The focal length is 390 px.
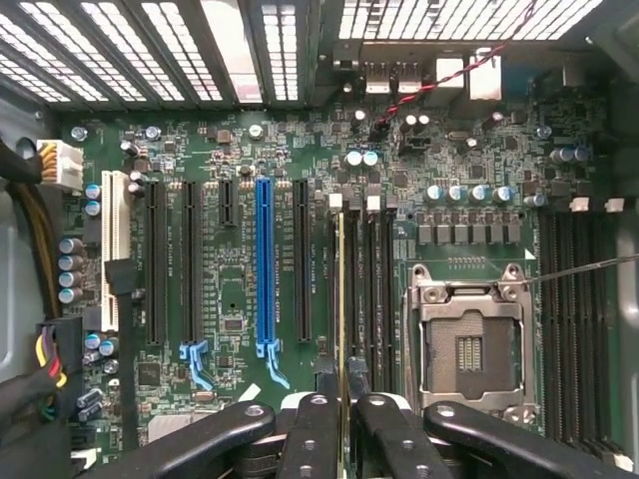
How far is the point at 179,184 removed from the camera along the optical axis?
0.225 metres

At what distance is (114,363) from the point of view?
219 millimetres

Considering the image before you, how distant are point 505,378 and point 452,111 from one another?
158 millimetres

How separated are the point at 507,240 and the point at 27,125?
0.272 meters

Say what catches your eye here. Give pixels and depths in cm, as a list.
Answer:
- empty processor socket (466, 340): 22.6 cm

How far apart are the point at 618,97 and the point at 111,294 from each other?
0.310 metres

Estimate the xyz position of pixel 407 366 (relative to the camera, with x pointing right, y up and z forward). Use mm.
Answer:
(51, -70, 225)

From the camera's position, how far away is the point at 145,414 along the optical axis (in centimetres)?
22.1

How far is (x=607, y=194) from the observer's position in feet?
0.769

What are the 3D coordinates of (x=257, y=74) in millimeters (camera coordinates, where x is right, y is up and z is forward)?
(-29, 81, 185)

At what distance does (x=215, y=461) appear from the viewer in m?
0.087

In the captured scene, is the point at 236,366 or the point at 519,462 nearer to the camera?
the point at 519,462

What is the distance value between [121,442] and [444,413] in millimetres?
199

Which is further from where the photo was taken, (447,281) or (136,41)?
(447,281)

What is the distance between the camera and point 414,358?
0.725 ft

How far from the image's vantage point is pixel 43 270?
21.2 centimetres

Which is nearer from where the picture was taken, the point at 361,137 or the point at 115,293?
the point at 115,293

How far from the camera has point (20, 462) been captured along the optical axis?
164mm
